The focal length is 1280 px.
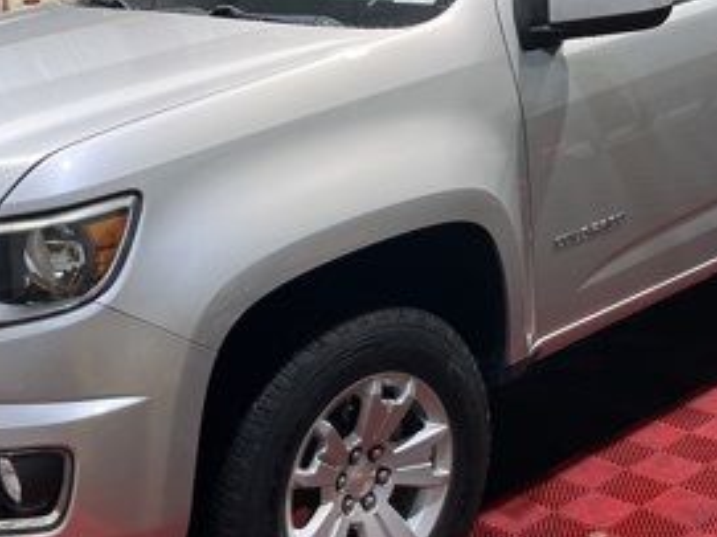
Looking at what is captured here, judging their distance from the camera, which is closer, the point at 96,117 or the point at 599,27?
the point at 96,117

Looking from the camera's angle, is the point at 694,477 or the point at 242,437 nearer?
the point at 242,437

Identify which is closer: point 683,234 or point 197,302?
point 197,302

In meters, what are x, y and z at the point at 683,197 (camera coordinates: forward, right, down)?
(3.17, 0.81, -0.18)

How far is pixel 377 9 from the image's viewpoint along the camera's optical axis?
2.74 m

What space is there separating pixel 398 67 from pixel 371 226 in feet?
1.12

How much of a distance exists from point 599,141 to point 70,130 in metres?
1.25

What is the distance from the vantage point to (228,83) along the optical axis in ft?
7.67

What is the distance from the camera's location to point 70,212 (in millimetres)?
2059

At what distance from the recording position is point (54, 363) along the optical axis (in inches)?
80.6

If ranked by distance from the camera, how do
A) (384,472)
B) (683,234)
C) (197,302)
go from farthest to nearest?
(683,234) → (384,472) → (197,302)

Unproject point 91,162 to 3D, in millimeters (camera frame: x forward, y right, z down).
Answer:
(2075, -429, -171)

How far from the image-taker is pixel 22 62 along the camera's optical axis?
2687mm

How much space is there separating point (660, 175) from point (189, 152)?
1.35 meters

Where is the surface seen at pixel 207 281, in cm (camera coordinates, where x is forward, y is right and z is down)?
(214, -25, 2)

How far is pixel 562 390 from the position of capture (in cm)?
393

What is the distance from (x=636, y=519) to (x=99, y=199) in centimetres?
168

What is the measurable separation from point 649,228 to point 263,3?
108 centimetres

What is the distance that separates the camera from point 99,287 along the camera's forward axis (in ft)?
6.79

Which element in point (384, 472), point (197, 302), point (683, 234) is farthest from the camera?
point (683, 234)

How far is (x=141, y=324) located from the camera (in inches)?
81.9

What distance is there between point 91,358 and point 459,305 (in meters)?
1.00

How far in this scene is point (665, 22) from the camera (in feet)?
9.67
